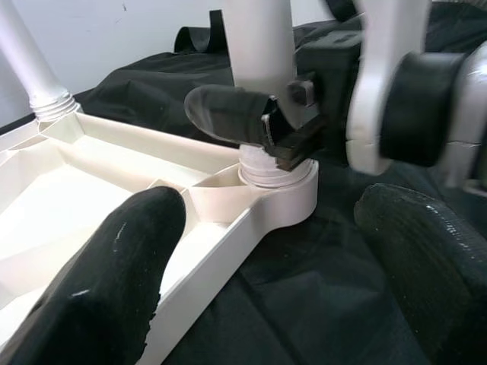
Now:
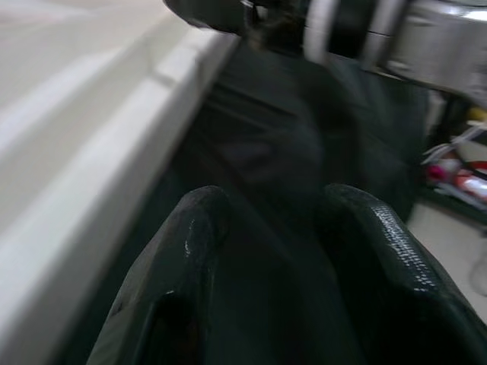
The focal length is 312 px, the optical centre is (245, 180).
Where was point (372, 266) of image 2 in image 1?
on the gripper
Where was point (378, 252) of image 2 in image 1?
on the gripper
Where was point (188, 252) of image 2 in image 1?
on the gripper
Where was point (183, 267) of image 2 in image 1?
on the gripper
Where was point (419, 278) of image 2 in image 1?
on the gripper
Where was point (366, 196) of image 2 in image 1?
on the gripper
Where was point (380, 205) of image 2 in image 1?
on the gripper
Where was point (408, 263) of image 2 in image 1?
on the gripper
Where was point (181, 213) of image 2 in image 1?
on the gripper
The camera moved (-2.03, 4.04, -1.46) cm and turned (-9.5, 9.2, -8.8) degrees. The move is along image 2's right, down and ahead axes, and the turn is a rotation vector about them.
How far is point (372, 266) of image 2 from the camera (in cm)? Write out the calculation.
In image 1: it moves with the camera, so can't triangulate
Depth by eye ≈ 6.5 cm
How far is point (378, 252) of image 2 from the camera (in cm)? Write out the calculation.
In image 1: it moves with the camera, so can't triangulate
Depth by eye ≈ 6.4 cm
